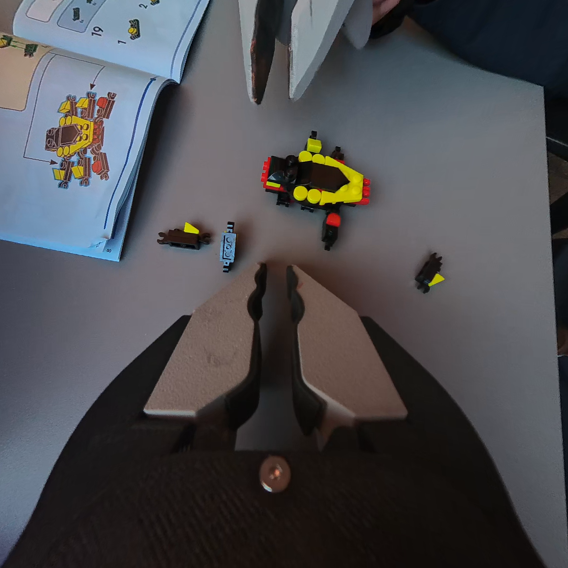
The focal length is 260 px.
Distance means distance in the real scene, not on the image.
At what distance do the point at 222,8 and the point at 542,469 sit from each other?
37.4 centimetres

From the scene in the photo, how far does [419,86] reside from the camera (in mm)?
216

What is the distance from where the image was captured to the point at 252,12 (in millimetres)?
125

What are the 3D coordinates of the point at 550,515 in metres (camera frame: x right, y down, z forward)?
(0.150, 0.131, 0.147)

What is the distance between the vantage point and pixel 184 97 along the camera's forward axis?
6.93 inches

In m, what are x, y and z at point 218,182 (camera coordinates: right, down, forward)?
(-0.041, -0.063, 0.165)

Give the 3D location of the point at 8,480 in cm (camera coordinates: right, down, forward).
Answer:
(-12.1, 8.7, 11.0)

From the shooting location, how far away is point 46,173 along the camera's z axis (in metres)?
0.139

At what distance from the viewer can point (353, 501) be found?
0.149 feet

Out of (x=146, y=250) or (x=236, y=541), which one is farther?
(x=146, y=250)

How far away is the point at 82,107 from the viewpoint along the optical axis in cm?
14.4

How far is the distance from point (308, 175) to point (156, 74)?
12.5 centimetres

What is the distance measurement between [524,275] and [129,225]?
260 mm

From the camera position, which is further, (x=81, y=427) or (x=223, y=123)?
(x=223, y=123)

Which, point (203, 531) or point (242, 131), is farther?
point (242, 131)

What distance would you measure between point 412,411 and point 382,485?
0.022 metres

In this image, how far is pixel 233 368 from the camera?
7.4 cm

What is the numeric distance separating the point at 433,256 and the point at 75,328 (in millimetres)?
210

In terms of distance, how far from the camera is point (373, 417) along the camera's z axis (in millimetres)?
63

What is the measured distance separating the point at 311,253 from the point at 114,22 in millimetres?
202

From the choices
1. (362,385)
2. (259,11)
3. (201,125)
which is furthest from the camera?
(201,125)

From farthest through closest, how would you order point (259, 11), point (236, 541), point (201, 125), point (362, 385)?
point (201, 125) > point (259, 11) > point (362, 385) > point (236, 541)

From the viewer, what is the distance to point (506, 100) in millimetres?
229
